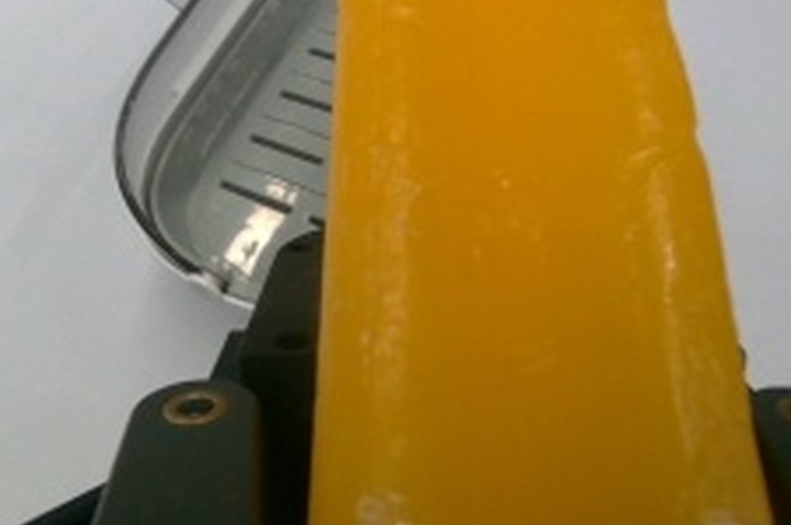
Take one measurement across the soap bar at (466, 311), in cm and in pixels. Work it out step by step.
Real size ≈ 4.0 cm
Opposite edges: (323, 311), (729, 311)
Size in pixels = 729 - 323 = 406 px
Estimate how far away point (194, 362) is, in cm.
22.8
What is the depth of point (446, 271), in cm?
7.5
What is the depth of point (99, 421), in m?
0.223
